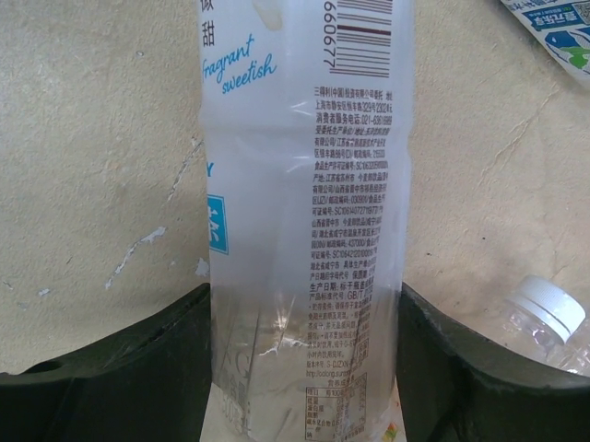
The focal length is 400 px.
**Compared with the point at (x=398, y=303), is the point at (x=455, y=59) farther from the camera? Return a boolean.**
True

**How much distance lies between the point at (x=247, y=175) and the point at (x=33, y=313), point to point (mm)? Reply in plain English.**
About 102 mm.

**Please report the distance between the lens and the point at (x=33, y=313). Use mm. Reply in plain English.**
About 145 mm from the camera.

**I want to know how far the point at (x=455, y=59) is from the point at (x=546, y=29). Use mm. Reply in plain English.**
About 35 mm.

**In this image, is the point at (x=546, y=29) over 200 mm away from the camera? Return a boolean.**
False

**What's the camera depth reading for the point at (x=546, y=62) (mm)? Reply in plain English.**
Maybe 177 mm.

